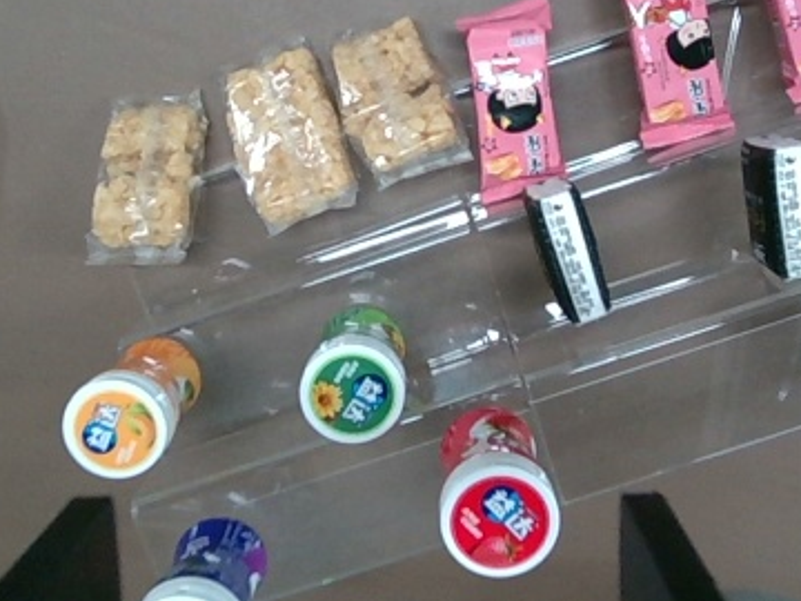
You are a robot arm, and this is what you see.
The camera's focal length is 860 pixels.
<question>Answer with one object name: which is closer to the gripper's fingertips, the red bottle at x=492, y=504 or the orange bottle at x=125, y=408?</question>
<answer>The red bottle.</answer>
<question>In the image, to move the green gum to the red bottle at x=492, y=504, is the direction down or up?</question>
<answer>Down.</answer>
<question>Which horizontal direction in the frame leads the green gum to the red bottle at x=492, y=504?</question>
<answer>Right.</answer>
